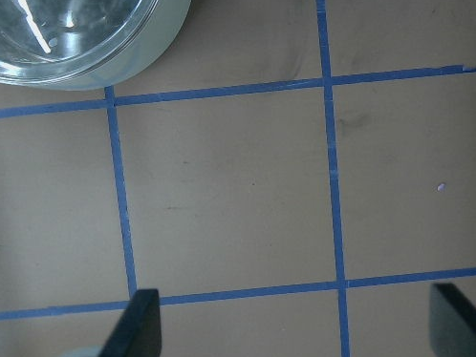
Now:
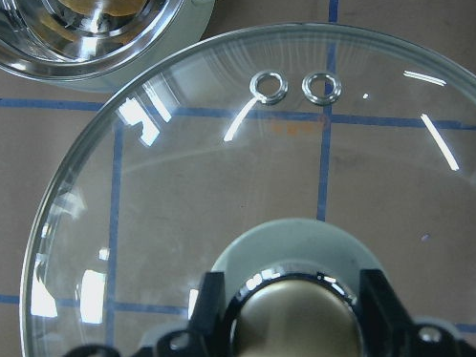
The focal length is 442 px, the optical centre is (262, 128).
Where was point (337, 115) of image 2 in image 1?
[337, 77]
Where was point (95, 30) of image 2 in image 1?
[73, 24]
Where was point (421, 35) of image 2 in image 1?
out of view
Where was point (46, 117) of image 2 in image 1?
[37, 124]
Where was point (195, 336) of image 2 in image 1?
on the gripper
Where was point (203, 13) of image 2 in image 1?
out of view
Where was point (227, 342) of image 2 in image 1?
moved
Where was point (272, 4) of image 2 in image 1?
out of view
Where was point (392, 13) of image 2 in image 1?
out of view
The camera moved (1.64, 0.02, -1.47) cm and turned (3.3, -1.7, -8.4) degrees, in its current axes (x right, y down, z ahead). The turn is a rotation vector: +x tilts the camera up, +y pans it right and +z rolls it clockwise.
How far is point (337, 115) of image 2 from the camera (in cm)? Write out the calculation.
Match in image 1: (337, 77)
Lens distortion: small
Corrected for the turn = (337, 77) rotated by (-3.3, 1.7, 8.4) degrees = (355, 115)
Disparity in x = 355 - 337 = 18 px
Pixels from centre = 355 - 262 = 93 px
Depth = (focal length * move right - pixels from centre * move ahead) / disparity = (442 * 1.64 - 93 * (-1.47)) / 18 = (724.88 - (-136.71)) / 18 = 861.59 / 18 = 47.9 cm
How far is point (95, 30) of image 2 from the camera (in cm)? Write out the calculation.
Match in image 1: (73, 24)
Lens distortion: small
Corrected for the turn = (73, 24) rotated by (-3.3, 1.7, 8.4) degrees = (106, 27)
Disparity in x = 106 - 95 = 11 px
Pixels from centre = 106 - 262 = -156 px
Depth = (focal length * move right - pixels from centre * move ahead) / disparity = (442 * 1.64 - (-156) * (-1.47)) / 11 = (724.88 - 229.32) / 11 = 495.56 / 11 = 45.1 cm
